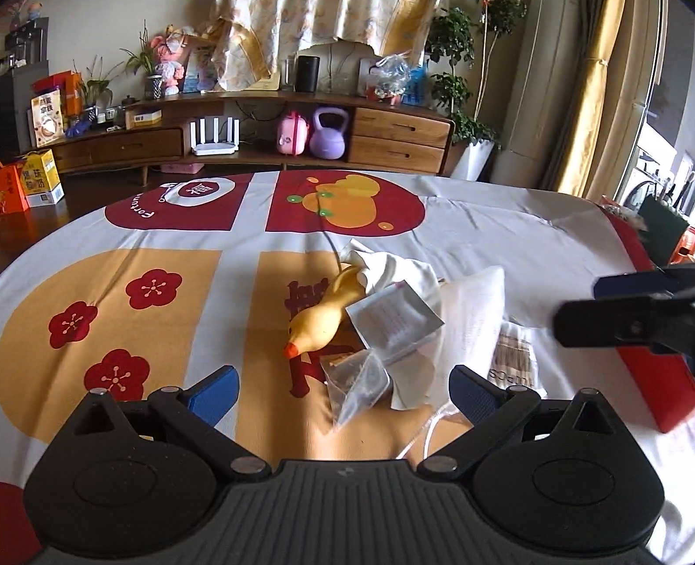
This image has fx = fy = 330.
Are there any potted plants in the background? Yes, there are potted plants in the background.
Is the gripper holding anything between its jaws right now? No, the gripper isn't holding anything.
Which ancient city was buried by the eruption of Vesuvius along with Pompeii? Herculaneum
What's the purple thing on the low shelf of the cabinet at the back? It's a purple kettlebell.
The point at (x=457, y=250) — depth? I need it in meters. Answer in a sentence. The point at (x=457, y=250) appears at a camera distance of 0.381 m.
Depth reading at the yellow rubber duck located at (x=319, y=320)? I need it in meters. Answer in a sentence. Seen from the camera, the yellow rubber duck located at (x=319, y=320) lies at a depth of 0.218 m.
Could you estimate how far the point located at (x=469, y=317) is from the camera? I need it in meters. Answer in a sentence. The distance from the camera to the point located at (x=469, y=317) is 0.225 m.
